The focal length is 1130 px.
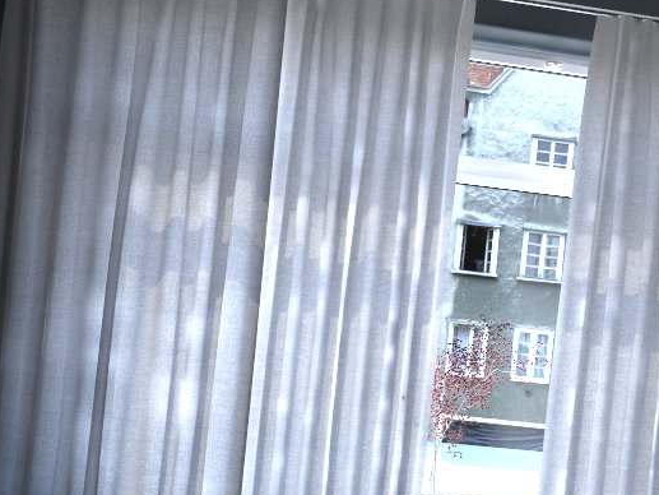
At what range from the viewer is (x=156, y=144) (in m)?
4.00

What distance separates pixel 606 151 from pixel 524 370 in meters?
0.85

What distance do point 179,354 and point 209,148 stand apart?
720 millimetres

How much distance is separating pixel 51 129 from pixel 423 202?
1295mm

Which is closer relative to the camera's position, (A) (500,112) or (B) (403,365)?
(B) (403,365)

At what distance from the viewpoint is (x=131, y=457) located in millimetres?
3903

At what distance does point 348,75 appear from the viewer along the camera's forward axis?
159 inches

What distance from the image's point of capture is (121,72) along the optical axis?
4024 mm

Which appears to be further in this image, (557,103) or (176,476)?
(557,103)

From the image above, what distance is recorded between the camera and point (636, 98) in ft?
13.4

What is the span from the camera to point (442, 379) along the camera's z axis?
4.40m

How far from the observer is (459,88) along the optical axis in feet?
13.4

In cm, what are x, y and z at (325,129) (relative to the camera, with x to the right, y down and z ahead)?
(-1, -41, 398)

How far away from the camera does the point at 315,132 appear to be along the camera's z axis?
157 inches

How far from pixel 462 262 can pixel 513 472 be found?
0.86m

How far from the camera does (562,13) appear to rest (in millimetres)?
4292

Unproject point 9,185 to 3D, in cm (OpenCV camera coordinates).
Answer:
(-107, -20, 394)

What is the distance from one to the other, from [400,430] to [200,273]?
2.95ft

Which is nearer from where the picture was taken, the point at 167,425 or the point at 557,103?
the point at 167,425

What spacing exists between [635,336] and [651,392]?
0.70 feet

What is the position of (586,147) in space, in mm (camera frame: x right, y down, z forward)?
(937, -365, 4097)
